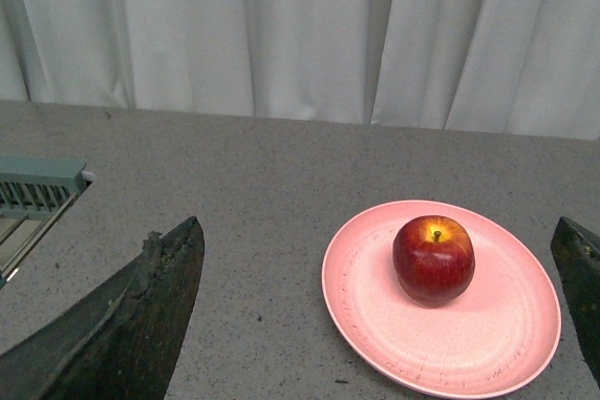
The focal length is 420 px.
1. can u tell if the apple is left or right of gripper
right
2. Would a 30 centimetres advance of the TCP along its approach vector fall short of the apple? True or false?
false
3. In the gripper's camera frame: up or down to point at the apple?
down
